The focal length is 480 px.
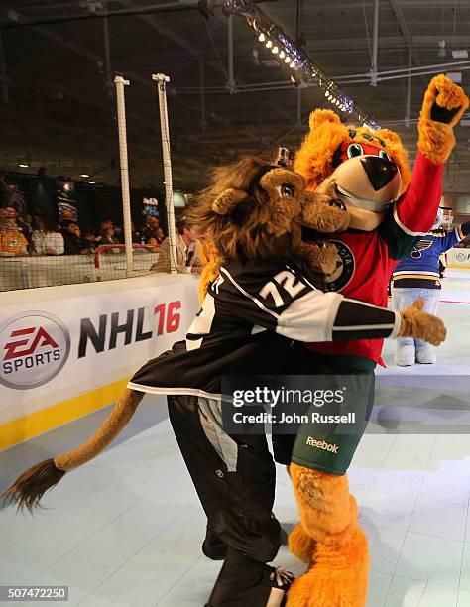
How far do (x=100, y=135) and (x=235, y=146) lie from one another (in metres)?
3.89

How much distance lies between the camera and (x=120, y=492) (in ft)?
6.61

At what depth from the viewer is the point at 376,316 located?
1085 mm

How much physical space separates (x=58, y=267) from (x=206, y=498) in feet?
17.7

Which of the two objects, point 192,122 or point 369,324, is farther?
point 192,122

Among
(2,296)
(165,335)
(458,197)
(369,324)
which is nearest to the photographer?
(369,324)

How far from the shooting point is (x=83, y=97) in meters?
10.1

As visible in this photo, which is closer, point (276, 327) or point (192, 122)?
point (276, 327)

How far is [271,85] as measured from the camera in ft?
30.5

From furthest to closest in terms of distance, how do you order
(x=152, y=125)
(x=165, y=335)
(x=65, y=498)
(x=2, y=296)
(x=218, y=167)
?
(x=152, y=125) > (x=165, y=335) > (x=2, y=296) > (x=65, y=498) > (x=218, y=167)

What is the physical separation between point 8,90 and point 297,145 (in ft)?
30.3

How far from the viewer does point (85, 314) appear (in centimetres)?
274

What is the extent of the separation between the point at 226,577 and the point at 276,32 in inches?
229

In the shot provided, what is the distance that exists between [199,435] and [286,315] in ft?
1.48

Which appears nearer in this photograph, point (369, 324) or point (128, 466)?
point (369, 324)

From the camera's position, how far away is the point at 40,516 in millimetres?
1859

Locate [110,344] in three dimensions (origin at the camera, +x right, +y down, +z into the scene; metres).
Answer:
(-0.76, 0.25, 2.96)

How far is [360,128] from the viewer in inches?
63.5

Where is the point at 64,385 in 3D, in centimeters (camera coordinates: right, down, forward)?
(-95, 46, 270)

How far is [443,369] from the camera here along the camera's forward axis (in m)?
3.85

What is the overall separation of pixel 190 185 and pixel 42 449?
16.0 metres

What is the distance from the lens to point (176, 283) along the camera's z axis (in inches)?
135

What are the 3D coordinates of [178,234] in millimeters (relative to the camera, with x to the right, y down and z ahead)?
(-555, -682, 4785)
